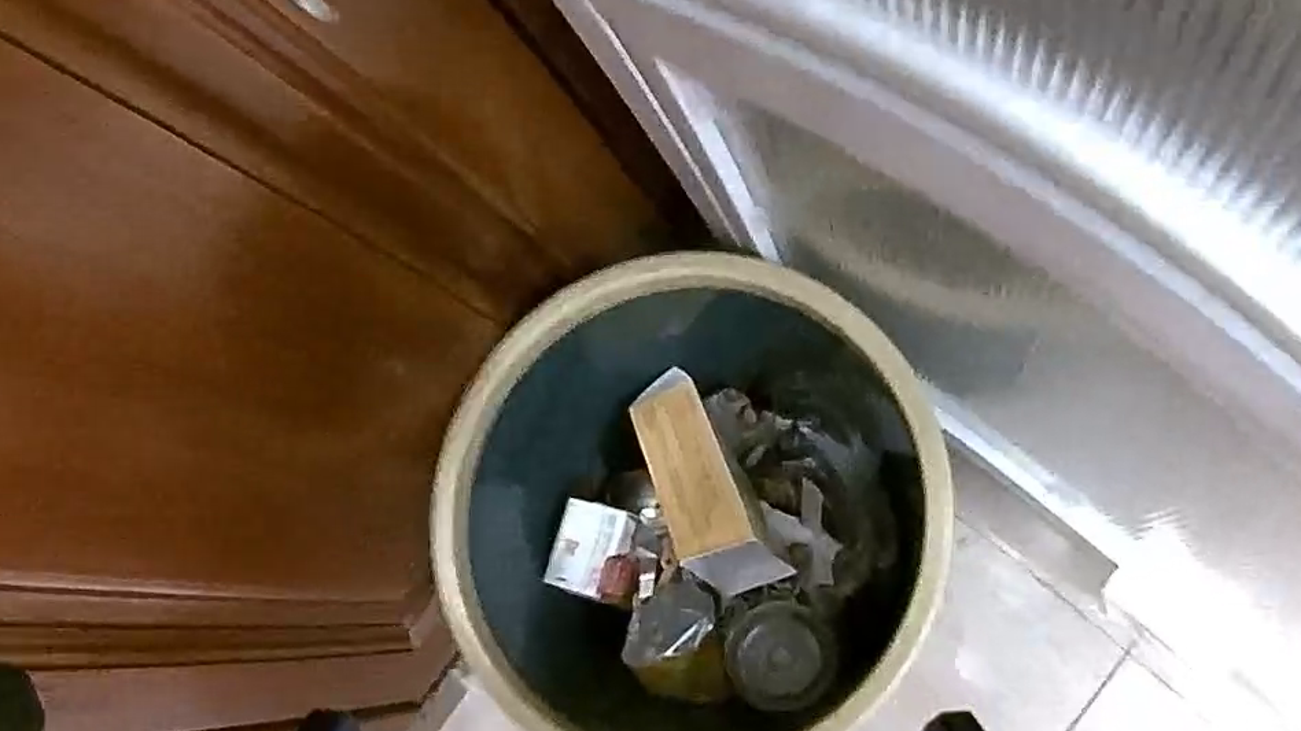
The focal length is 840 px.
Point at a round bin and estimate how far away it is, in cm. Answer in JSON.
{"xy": [541, 425], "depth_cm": 43.5}
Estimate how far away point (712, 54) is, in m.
0.190
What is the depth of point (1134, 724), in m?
0.489
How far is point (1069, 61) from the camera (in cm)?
12.1
